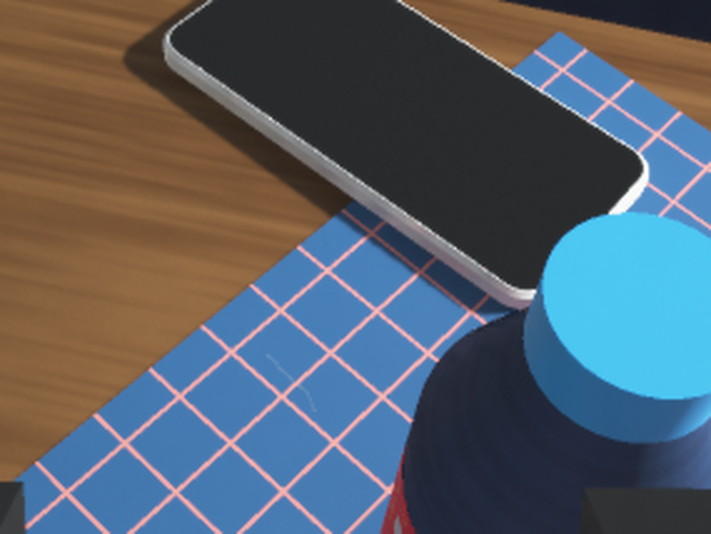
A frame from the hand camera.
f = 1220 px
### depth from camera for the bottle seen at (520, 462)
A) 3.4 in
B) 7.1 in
B) 7.1 in

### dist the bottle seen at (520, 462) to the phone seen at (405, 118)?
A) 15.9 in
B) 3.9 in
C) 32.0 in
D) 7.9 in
D) 7.9 in

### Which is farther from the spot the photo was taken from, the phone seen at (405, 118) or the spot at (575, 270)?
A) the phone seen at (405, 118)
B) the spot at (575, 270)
A) the phone seen at (405, 118)

